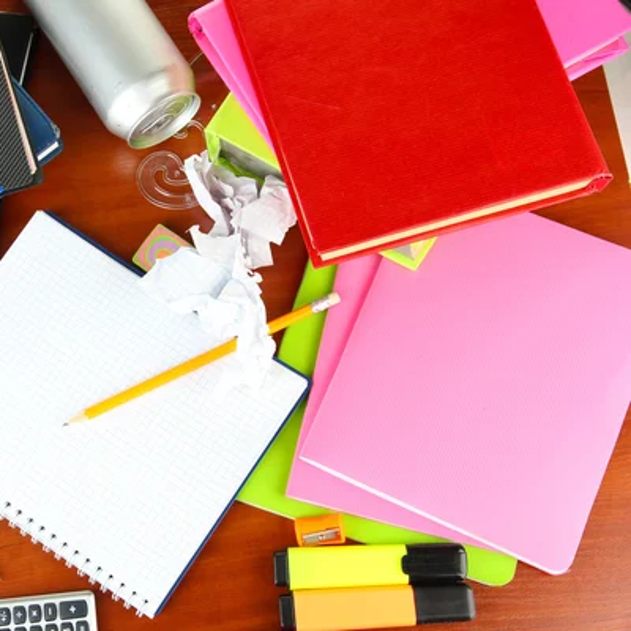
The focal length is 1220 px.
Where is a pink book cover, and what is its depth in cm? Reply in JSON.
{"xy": [321, 380], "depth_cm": 78.6}
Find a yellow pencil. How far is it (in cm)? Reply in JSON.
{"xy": [199, 362], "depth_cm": 77.1}
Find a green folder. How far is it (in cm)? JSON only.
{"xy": [287, 437], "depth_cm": 78.4}
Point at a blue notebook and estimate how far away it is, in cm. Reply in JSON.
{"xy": [68, 368], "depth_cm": 78.2}
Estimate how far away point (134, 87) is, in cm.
72.9
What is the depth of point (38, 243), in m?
0.80
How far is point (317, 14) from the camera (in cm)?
68.5
